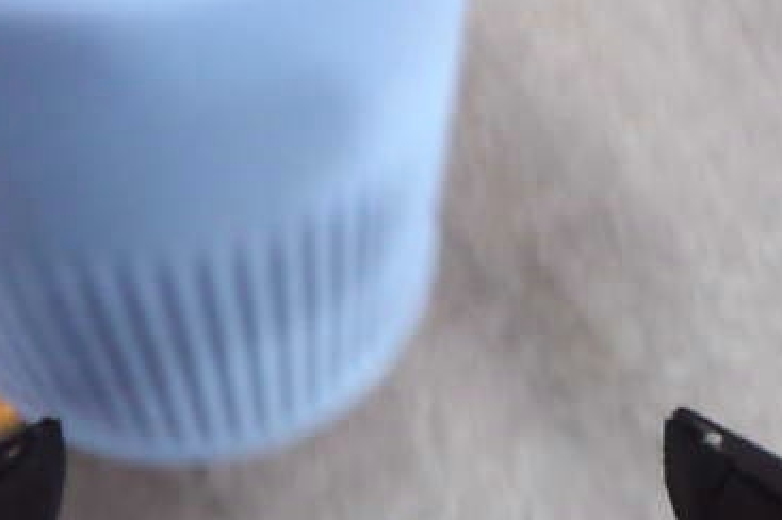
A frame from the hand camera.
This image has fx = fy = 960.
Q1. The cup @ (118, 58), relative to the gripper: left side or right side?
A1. Left.

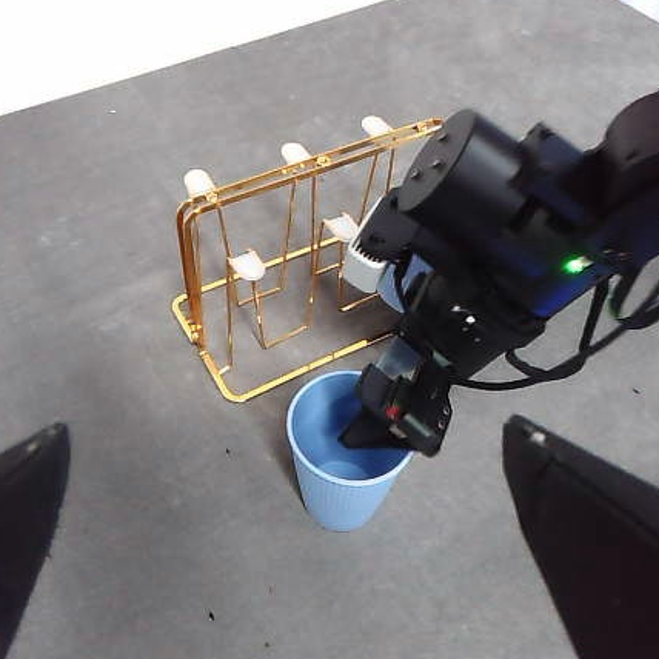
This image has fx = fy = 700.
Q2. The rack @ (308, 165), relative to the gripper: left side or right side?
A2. Right.

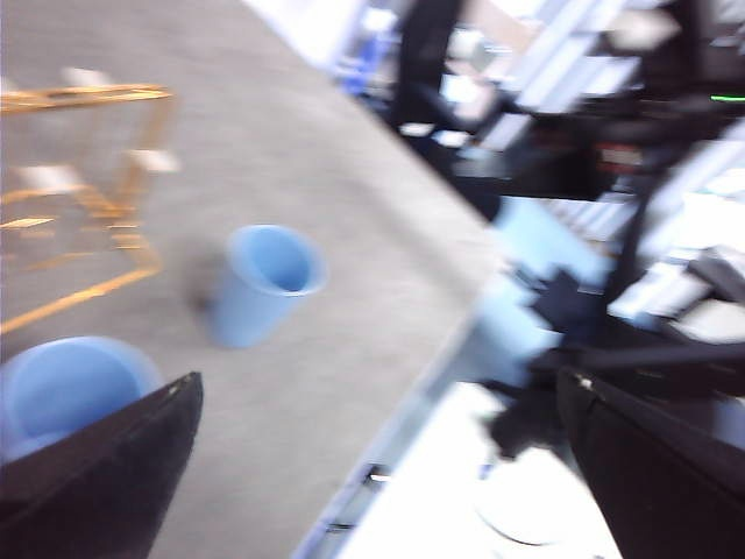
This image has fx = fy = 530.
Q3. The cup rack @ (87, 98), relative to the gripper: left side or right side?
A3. Left.

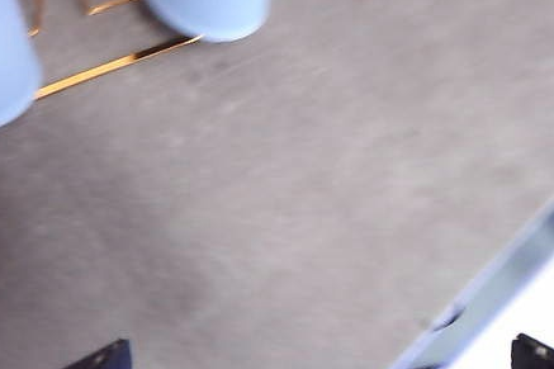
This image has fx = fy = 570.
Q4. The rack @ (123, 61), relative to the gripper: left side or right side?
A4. Left.

